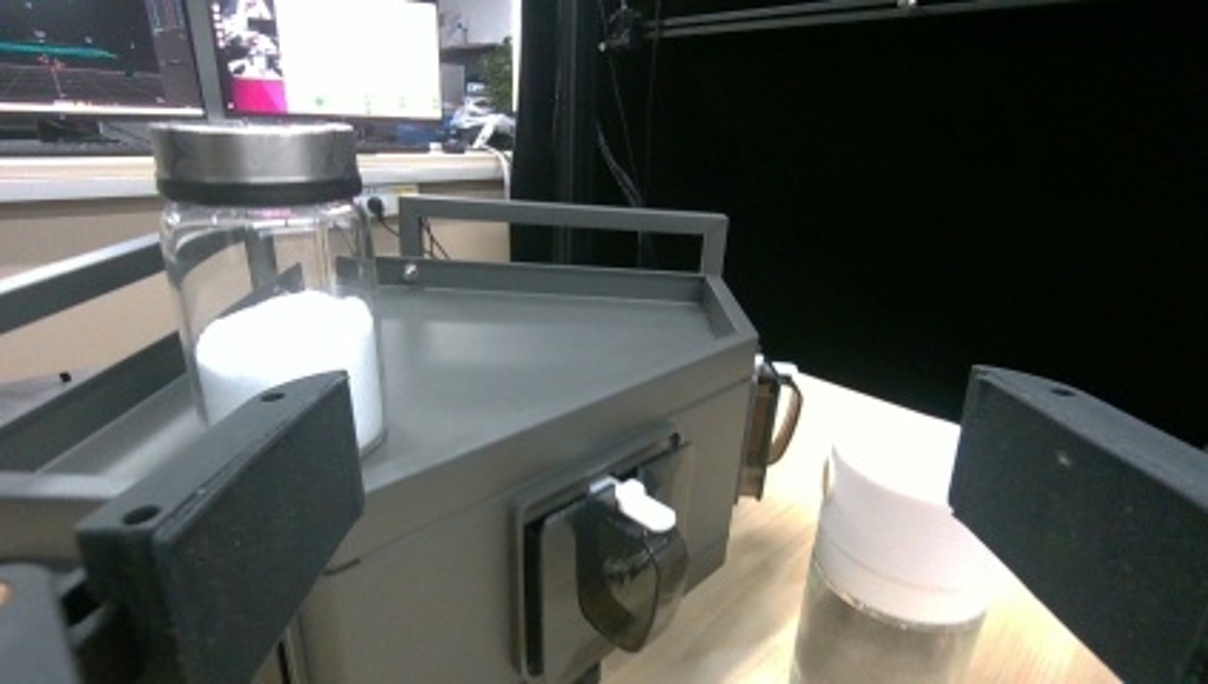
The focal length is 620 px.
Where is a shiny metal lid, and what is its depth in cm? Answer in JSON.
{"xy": [229, 163], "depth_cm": 15.8}
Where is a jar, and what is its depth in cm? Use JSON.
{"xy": [266, 243], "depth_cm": 16.8}
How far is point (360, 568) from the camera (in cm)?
16.3
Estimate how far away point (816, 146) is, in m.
1.102
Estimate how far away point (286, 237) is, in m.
0.170
